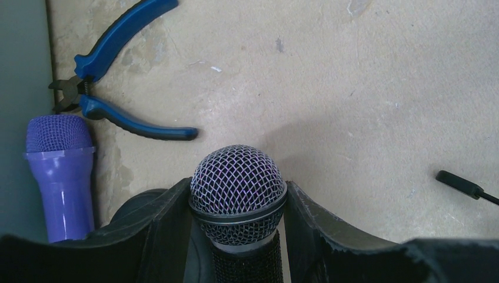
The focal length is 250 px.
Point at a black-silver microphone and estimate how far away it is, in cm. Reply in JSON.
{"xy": [238, 185], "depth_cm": 11.8}
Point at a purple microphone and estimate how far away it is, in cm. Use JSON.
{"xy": [59, 148], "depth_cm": 20.1}
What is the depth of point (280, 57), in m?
0.189
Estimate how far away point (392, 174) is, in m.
0.171
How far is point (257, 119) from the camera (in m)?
0.196
